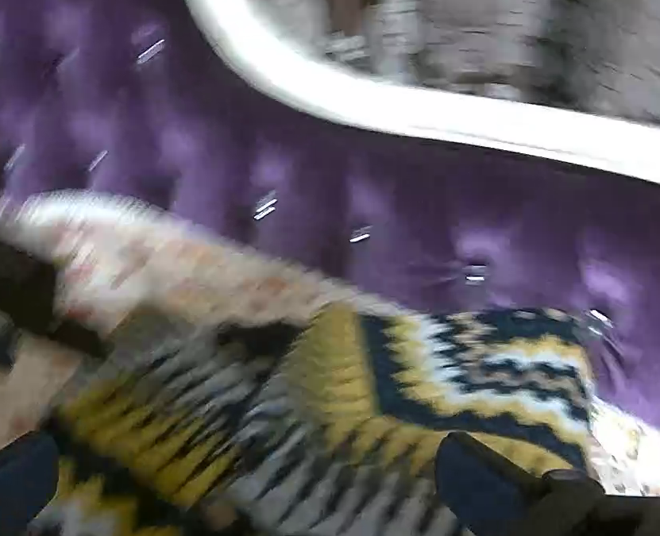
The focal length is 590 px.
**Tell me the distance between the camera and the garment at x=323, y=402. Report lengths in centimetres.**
24.0 cm

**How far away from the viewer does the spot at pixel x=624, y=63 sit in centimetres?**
37.3 cm

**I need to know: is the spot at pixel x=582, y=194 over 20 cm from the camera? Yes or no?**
yes

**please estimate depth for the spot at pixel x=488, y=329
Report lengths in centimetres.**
32.2 cm

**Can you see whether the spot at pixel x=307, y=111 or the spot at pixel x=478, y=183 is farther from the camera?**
the spot at pixel x=307, y=111

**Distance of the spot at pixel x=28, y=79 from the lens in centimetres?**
52.8 cm

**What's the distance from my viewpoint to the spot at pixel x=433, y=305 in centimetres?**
42.8 cm

